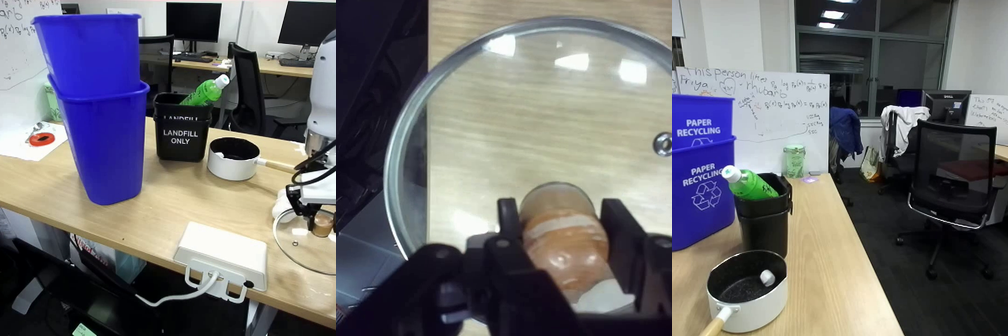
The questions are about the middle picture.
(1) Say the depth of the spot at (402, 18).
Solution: Maybe 27.5cm.
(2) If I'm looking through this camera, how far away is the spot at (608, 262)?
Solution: 16.1cm.
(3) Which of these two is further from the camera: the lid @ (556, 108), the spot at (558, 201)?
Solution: The lid @ (556, 108) is farther.
